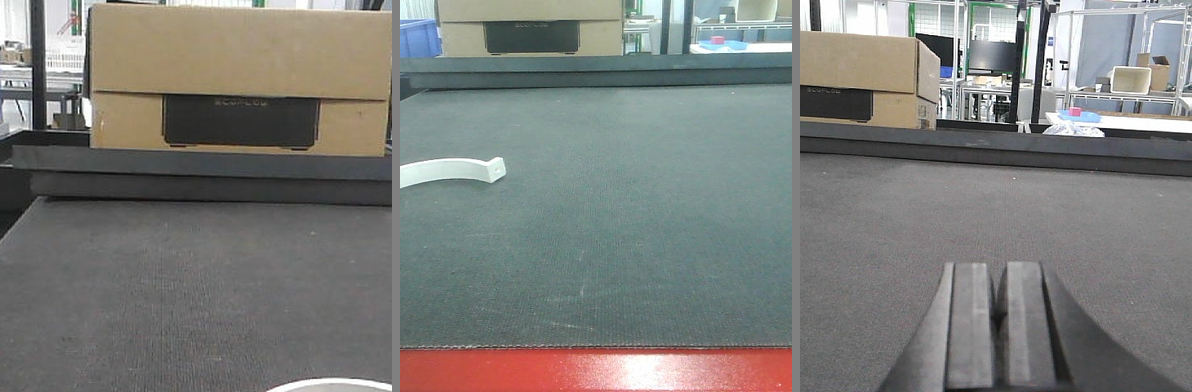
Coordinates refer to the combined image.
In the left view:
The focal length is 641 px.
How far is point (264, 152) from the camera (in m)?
0.982
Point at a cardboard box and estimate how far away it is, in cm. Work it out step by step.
Position in the image: (242, 78)
Edge pixels: (89, 75), (389, 84)
Apparent size = √((389 − 89)² + (84 − 75)²) = 300 px
Real size ≈ 44.8 cm
Distance from the camera = focal length × real size / apparent size = 641 × 44.8 / 300 = 95.7 cm
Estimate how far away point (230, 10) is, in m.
0.977
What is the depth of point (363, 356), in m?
0.508
